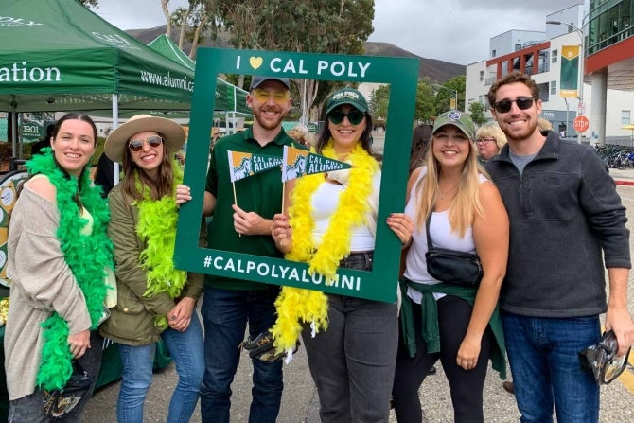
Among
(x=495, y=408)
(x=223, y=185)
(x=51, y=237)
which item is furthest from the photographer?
(x=495, y=408)

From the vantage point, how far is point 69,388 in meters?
2.15

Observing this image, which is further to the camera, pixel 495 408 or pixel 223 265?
pixel 495 408

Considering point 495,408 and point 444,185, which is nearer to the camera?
point 444,185

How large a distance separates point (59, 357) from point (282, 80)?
5.05ft

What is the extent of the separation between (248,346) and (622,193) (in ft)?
53.3

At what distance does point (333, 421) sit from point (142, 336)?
0.97 m

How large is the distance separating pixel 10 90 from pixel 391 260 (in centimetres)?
334

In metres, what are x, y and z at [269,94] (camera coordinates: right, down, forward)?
(-0.23, -0.55, 2.36)

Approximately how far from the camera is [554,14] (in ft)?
217

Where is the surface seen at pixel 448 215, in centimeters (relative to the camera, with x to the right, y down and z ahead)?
(56, 2, 215)

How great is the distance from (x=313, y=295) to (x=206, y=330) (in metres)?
0.70

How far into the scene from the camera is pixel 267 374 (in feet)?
8.38

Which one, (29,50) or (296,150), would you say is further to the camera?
(29,50)

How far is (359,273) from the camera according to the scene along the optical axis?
208 centimetres

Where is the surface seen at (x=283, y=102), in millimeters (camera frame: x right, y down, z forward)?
(-162, -526, 2406)

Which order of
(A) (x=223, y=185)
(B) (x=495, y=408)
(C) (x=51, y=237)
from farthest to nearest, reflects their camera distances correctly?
(B) (x=495, y=408) > (A) (x=223, y=185) > (C) (x=51, y=237)

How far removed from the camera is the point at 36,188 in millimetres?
2033

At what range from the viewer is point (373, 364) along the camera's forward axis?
212 centimetres

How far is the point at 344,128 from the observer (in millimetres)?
2166

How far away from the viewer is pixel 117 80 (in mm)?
3871

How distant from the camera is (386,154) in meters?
2.04

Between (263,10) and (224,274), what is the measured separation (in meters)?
24.1
